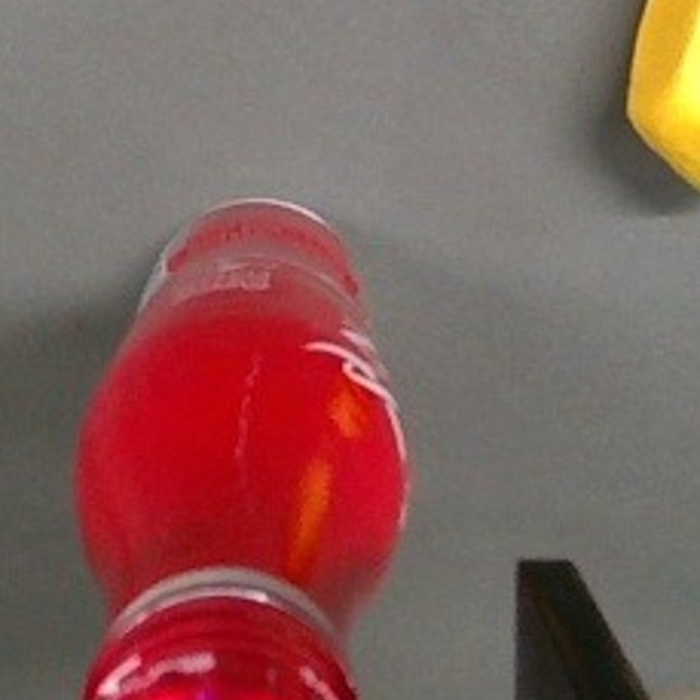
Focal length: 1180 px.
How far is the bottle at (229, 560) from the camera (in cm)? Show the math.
Physical size ≈ 4.0 cm
Opposite edges: (89, 559), (385, 562)
Size in pixels = √((385 - 89)² + (562 - 559)²) = 296 px
Depth = focal length × physical size / size in pixels = 1180 × 4.0 / 296 = 15.9 cm
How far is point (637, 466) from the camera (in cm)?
30.0
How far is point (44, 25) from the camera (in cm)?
28.2
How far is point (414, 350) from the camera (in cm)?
29.5
